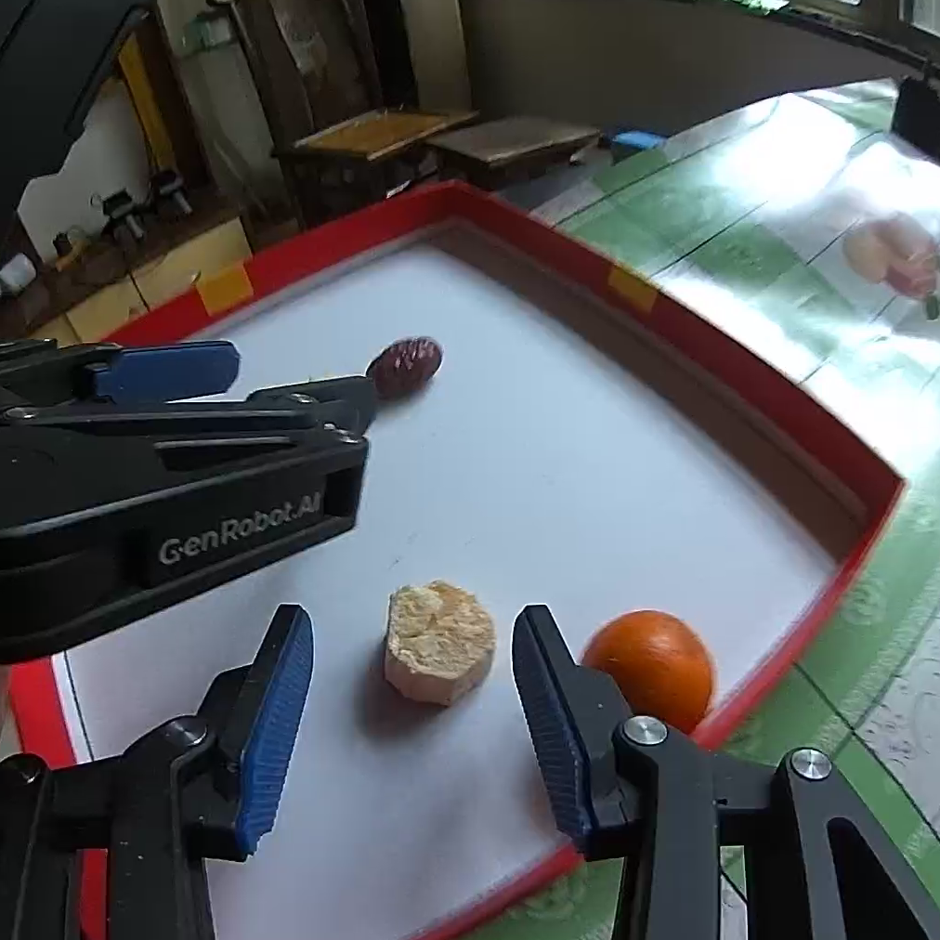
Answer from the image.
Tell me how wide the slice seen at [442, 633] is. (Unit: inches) 1 in
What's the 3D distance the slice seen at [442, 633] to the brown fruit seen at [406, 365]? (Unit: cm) 10 cm
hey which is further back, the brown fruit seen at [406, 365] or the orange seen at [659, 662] the brown fruit
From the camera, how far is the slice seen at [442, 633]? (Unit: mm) 138 mm
